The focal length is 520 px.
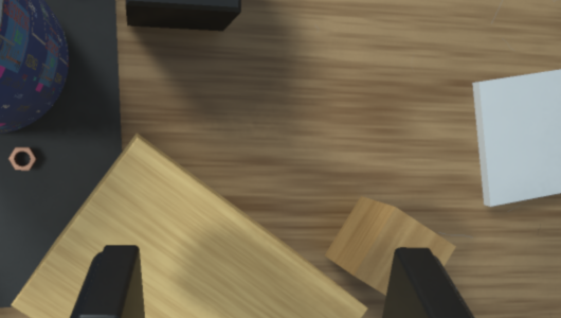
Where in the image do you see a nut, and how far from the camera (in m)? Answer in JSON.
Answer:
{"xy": [15, 161], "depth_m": 0.213}

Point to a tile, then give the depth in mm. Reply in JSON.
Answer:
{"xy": [536, 135], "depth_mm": 283}

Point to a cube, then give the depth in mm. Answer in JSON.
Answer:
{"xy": [379, 240], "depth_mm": 230}

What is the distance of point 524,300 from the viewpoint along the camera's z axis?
29.4 centimetres

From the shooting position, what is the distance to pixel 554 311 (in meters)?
0.300

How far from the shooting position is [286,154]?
25.2 centimetres

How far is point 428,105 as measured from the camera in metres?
0.271

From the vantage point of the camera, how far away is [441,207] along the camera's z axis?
0.277 m

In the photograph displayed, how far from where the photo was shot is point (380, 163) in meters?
0.266

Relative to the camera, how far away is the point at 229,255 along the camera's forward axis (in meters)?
0.158

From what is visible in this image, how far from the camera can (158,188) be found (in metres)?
0.151

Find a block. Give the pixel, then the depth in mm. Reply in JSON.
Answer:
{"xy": [201, 294], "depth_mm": 157}
